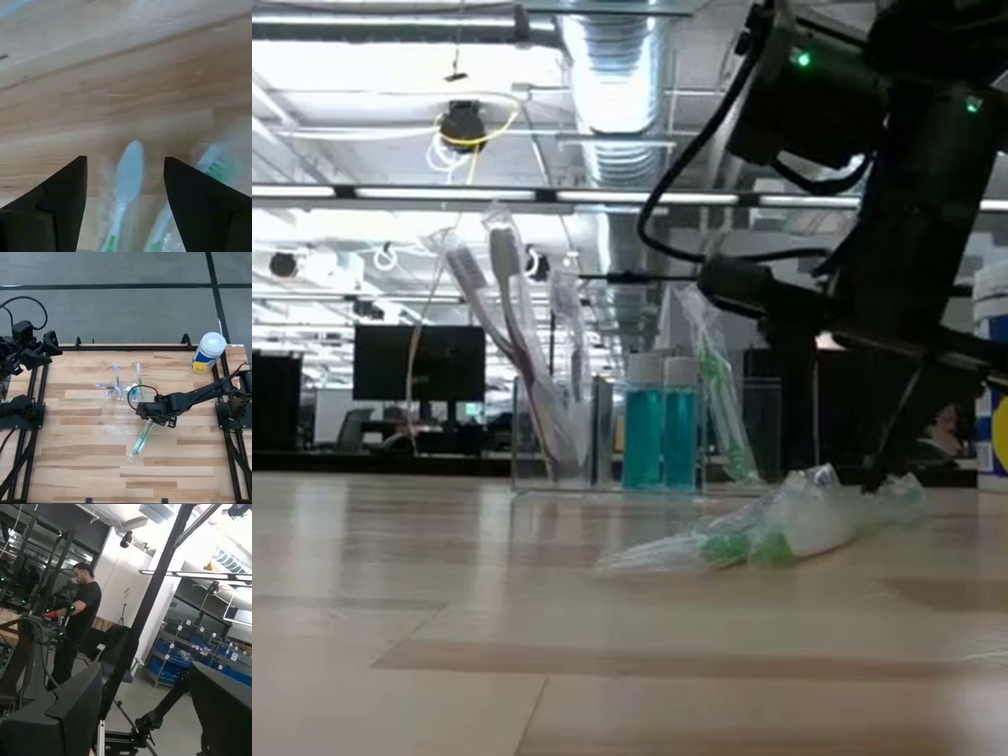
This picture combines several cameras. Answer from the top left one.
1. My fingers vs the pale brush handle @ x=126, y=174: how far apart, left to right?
For the pale brush handle @ x=126, y=174: 2 mm to the right.
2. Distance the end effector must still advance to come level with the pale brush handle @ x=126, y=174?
Still 14 mm.
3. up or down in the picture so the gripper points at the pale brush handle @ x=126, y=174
Down, as the camera sees it.
